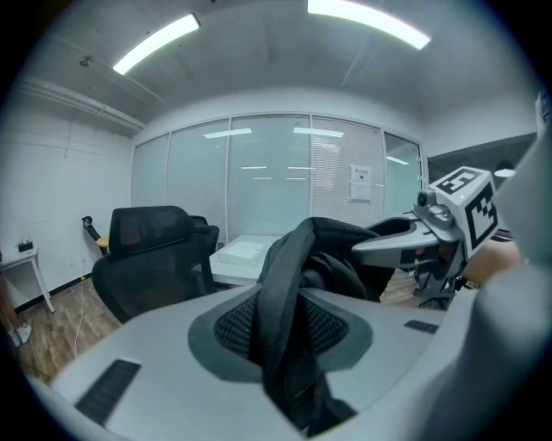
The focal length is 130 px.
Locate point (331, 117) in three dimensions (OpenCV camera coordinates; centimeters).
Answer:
(73.1, -139.3, 140.6)

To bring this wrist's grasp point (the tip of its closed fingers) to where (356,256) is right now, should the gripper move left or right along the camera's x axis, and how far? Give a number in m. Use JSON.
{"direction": "right", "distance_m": 0.078}

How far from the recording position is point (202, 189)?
5.267 feet

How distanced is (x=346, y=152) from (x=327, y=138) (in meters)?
0.310

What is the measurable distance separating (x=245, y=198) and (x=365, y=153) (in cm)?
170.9

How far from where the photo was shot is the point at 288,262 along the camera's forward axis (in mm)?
95

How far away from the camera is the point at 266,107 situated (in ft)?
4.748

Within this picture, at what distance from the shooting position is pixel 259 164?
5.028 ft

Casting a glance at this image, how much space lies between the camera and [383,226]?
155 millimetres

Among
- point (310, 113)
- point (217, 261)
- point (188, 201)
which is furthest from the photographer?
point (188, 201)

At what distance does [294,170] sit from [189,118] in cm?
188.3

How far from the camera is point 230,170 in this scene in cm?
155.8

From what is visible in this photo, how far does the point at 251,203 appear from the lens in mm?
1593

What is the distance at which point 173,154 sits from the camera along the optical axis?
1.573 metres

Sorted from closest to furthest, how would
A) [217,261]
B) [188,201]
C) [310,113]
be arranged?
[217,261] → [310,113] → [188,201]

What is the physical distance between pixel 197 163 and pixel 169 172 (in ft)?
1.784

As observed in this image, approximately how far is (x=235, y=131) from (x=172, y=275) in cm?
179.4

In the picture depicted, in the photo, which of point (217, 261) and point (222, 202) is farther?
point (222, 202)

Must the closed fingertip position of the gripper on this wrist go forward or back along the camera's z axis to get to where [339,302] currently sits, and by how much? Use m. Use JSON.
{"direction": "back", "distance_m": 0.047}

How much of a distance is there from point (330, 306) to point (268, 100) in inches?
87.41

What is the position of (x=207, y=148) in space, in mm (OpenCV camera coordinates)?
(-966, -1003, 1544)

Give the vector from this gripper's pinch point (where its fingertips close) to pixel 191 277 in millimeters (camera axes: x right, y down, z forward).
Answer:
(-393, 203, 384)

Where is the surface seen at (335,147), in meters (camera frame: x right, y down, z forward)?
(0.753, -0.941, 1.462)

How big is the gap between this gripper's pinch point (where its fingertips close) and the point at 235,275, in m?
0.656

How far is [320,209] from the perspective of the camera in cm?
156.1

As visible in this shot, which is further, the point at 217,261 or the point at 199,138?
the point at 199,138

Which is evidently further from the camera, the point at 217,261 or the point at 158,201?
the point at 158,201
